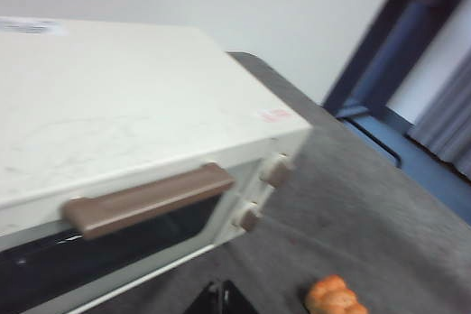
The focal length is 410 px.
[request] How far across, left or right, is the handle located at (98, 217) from the jaws?
[reply] 0.075 metres left.
[request] If the hand keeps moving straight where it points, how far until the fingertips are level with the handle?
[reply] 0.124 metres.
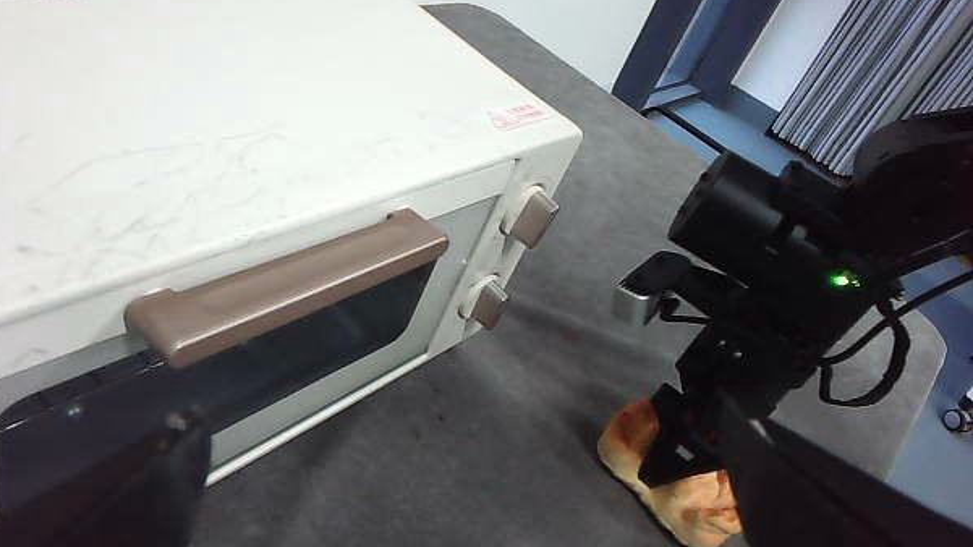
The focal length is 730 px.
[request] How far across, left or right, is the handle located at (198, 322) from the jaws?
[reply] 0.091 metres left.
[request] If the hand keeps moving straight where it points, how far until the fingertips are level with the lumpy orange-tan bread bun?
[reply] 0.273 metres.
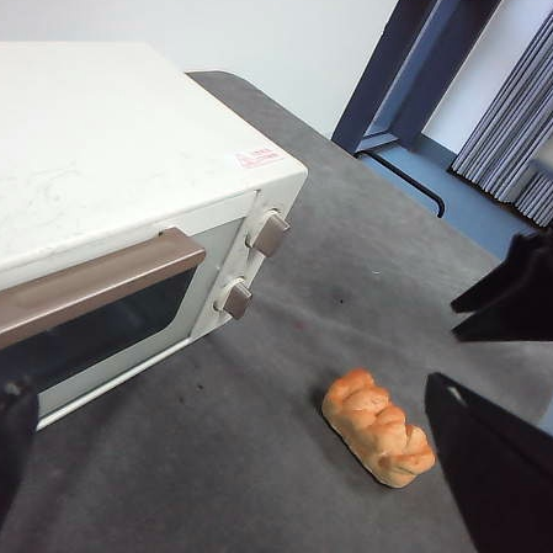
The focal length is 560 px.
[request] How far across, left or right, is the handle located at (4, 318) from the jaws?
[reply] 0.099 metres left.
[request] If the hand keeps moving straight where it points, how far until the fingertips are level with the lumpy orange-tan bread bun?
[reply] 0.279 metres.
